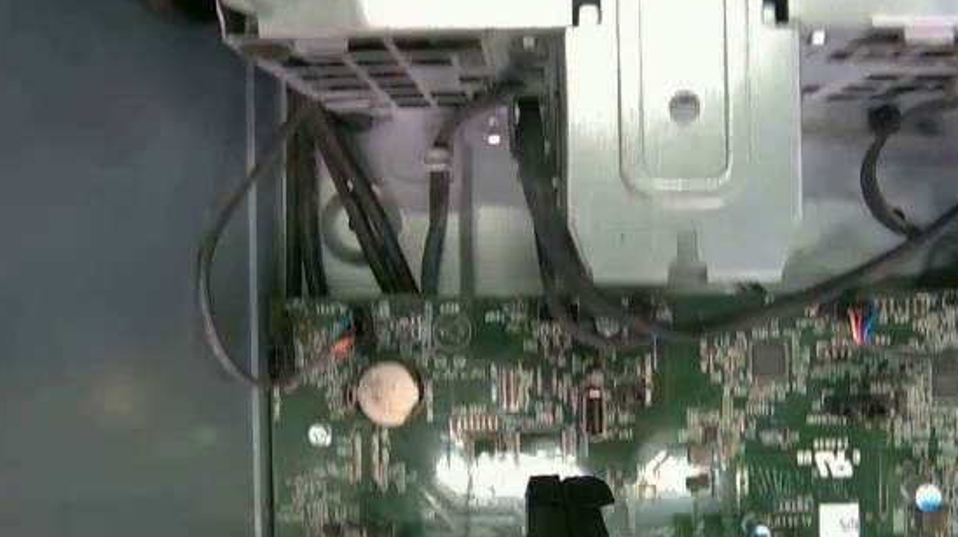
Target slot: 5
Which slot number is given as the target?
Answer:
Slot 5
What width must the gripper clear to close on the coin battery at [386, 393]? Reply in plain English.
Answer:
0.021 metres wide.
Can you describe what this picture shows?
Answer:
It shows the inside of an electronic device, with a green circuit board, dark cables and silvery metal parts, next to a plain blue-grey surface.
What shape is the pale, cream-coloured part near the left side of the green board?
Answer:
Round, like a coin
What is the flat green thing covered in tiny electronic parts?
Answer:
A circuit board
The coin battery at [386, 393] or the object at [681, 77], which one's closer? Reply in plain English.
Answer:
The object at [681, 77] is the nearer one.
